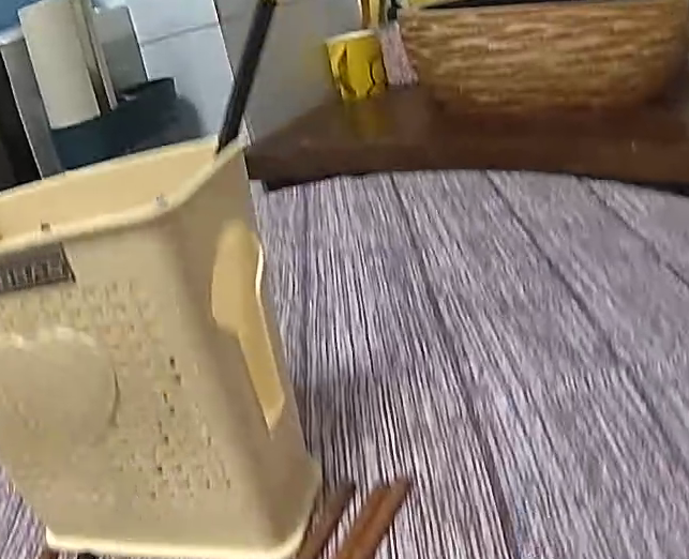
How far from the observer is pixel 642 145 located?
62.6 cm

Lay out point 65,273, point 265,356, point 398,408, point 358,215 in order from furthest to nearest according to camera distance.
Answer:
1. point 358,215
2. point 398,408
3. point 265,356
4. point 65,273

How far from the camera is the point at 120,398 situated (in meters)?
0.217

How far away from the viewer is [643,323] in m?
0.347

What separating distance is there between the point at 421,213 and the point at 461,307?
0.161 metres

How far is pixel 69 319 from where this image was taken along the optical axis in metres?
0.200

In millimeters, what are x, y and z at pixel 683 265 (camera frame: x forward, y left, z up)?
(399, -223, 18)

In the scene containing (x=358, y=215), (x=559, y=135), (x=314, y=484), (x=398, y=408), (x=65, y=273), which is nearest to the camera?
(x=65, y=273)

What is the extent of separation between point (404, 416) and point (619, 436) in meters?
0.104

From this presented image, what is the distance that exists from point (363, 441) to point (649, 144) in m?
0.496

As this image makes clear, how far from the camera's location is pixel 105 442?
9.08 inches

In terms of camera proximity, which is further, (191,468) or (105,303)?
(191,468)

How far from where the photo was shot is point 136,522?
10.04 inches

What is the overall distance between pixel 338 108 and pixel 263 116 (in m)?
0.125

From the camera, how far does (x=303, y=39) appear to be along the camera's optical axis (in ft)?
3.373

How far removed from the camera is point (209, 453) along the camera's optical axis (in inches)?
8.82

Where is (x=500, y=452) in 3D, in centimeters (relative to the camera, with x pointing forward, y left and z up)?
(28.0, -7.0, -7.5)

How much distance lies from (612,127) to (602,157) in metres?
0.065

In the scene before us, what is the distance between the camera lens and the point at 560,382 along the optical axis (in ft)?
1.027

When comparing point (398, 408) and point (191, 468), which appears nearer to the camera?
point (191, 468)

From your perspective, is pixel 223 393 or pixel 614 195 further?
pixel 614 195

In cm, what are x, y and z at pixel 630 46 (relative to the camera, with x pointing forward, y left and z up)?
(64.8, -30.7, 26.9)

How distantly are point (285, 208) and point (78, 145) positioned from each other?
1.120 feet
